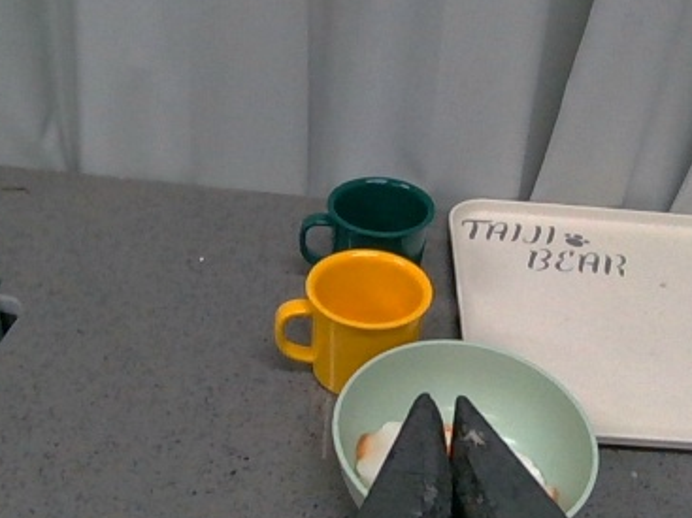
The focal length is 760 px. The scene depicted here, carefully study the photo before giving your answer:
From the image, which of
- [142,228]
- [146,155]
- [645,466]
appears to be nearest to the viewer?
[645,466]

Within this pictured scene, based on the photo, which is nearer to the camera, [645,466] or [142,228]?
[645,466]

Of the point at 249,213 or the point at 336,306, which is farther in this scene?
the point at 249,213

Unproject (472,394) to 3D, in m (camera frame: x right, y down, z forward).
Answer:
(0.073, 0.079, 0.433)

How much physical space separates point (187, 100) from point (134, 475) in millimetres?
341

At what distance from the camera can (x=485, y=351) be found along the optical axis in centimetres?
42.8

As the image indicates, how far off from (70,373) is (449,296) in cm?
27.3

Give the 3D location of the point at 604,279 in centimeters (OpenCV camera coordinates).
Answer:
(20.5, 1.7, 59.2)

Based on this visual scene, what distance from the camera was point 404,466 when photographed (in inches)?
3.20

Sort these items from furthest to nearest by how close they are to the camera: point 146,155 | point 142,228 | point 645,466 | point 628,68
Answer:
point 146,155
point 142,228
point 628,68
point 645,466

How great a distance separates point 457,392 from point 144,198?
1.183 feet

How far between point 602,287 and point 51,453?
16.11 inches

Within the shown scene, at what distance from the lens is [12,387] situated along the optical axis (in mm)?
468

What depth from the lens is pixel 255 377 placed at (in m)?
0.483

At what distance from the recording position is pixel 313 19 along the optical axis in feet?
1.975

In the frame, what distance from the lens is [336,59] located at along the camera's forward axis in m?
0.620

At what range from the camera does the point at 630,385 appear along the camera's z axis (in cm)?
49.5

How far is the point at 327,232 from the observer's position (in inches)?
23.04

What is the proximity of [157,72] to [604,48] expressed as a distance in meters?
0.357

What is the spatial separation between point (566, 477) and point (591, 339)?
0.546 ft

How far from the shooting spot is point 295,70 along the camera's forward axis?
0.614m

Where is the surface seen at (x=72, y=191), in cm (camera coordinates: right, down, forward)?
(-24.2, -6.0, 67.5)

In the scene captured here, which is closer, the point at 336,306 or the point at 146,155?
the point at 336,306
